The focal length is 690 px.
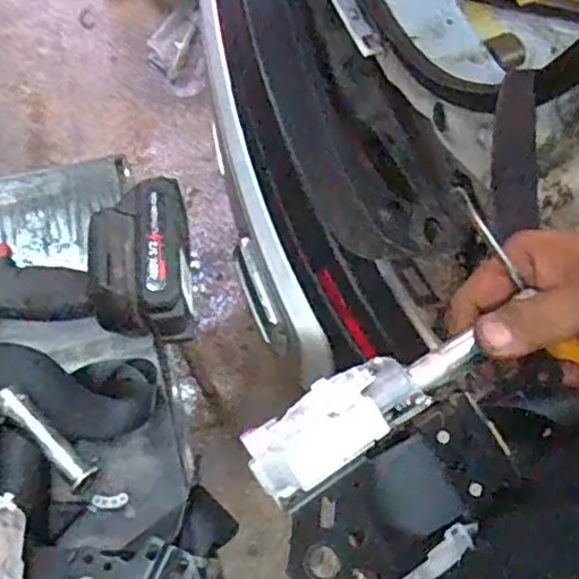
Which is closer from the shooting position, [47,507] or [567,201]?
[47,507]

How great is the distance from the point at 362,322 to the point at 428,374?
0.720 meters

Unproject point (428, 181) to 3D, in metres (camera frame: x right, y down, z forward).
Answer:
(0.207, -0.160, 1.025)

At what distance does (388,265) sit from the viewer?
988 millimetres

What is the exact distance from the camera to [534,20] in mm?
1125

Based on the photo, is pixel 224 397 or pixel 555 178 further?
pixel 224 397

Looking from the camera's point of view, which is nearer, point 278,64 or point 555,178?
point 555,178

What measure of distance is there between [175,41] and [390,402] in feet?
5.184

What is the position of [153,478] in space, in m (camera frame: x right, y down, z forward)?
(-0.099, 0.138, 0.513)

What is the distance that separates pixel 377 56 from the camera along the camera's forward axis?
93.3cm

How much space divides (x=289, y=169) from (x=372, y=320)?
0.873 feet

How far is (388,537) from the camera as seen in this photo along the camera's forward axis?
33.5 cm

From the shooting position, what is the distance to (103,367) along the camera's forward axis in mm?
535

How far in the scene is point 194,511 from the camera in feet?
1.541

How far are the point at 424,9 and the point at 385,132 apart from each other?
20.0 centimetres

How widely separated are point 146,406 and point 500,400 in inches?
10.94

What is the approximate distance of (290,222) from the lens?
109.1cm

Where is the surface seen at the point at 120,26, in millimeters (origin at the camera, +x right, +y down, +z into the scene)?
(-425, -663, 1768)

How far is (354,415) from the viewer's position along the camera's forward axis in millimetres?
337

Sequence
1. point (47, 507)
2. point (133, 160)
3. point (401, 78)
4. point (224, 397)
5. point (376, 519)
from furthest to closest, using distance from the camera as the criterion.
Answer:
1. point (133, 160)
2. point (224, 397)
3. point (401, 78)
4. point (47, 507)
5. point (376, 519)

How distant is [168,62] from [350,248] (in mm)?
966

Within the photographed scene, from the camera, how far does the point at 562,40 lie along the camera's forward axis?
1.115m

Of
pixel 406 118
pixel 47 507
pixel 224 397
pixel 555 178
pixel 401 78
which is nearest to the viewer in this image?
pixel 47 507
